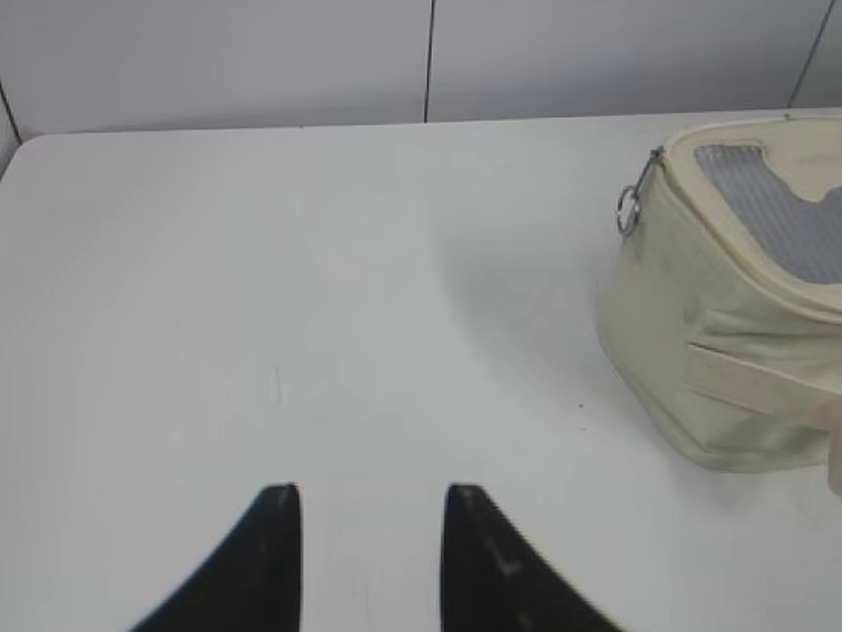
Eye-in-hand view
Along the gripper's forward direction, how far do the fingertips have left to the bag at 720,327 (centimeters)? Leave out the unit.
26.3
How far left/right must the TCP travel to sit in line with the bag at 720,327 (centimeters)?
right 18.3
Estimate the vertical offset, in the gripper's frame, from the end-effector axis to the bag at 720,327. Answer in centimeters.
down 6.1
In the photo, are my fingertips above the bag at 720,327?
no
